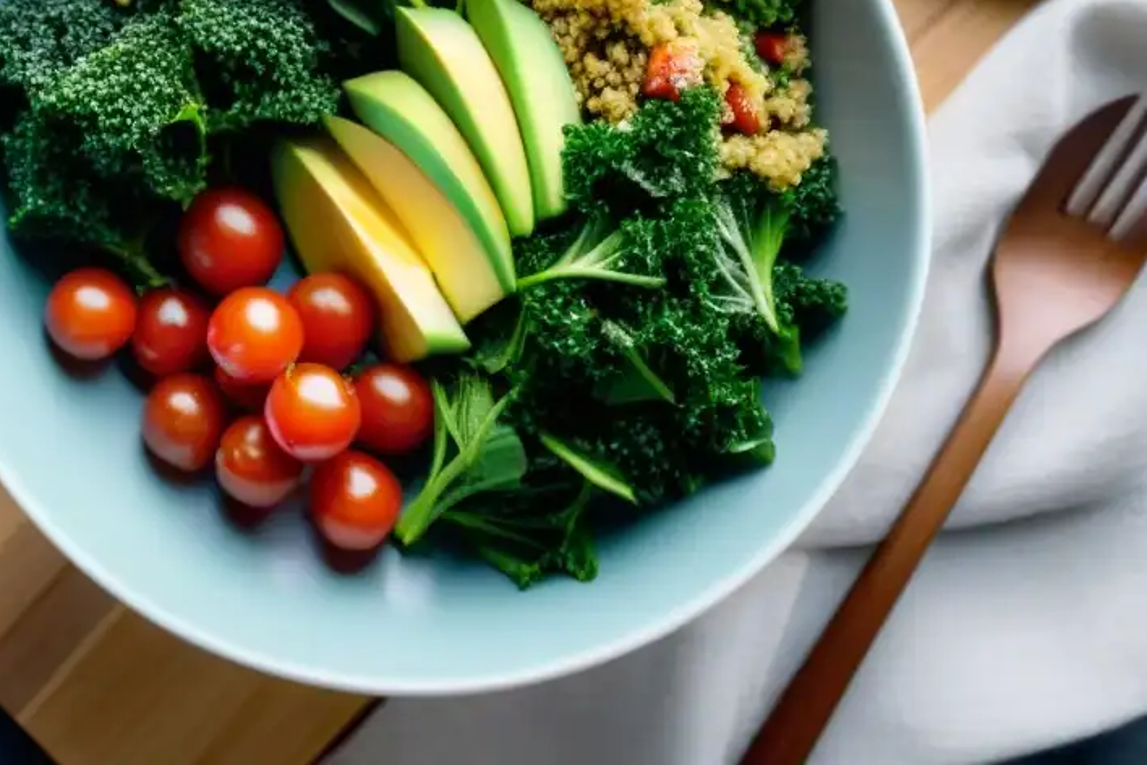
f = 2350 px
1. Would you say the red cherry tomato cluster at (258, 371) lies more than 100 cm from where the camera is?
no
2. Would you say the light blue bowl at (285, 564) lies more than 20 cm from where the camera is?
yes
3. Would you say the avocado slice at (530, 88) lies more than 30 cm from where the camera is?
yes
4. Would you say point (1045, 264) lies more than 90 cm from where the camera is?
no
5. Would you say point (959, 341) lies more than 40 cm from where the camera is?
yes
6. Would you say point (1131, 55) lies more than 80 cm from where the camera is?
no
